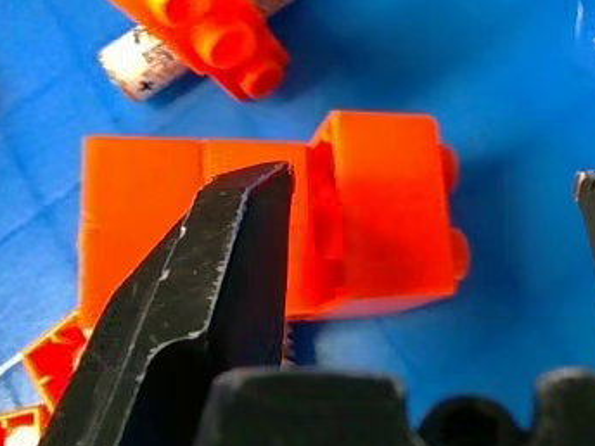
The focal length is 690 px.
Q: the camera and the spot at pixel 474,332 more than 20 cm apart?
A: No.
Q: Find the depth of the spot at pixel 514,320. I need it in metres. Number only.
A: 0.127
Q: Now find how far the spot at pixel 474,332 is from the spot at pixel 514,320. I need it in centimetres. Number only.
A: 0.8
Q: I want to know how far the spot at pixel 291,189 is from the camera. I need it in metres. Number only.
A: 0.110
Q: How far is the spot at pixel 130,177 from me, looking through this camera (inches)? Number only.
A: 4.4
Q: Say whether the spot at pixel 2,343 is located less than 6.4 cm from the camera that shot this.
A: No.
